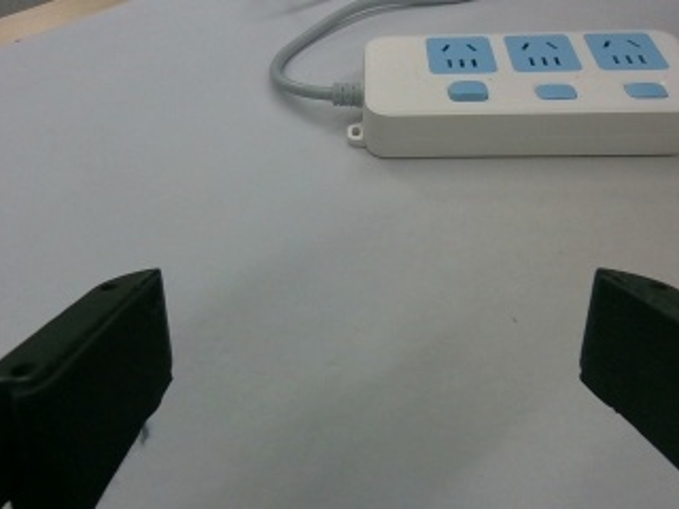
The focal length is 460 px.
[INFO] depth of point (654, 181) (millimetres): 224
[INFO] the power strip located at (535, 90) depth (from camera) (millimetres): 222
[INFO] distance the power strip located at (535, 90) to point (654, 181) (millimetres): 74
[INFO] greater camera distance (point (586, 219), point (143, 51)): point (143, 51)
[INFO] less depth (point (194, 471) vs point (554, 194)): point (194, 471)
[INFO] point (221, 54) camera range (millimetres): 307
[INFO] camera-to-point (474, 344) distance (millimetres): 179
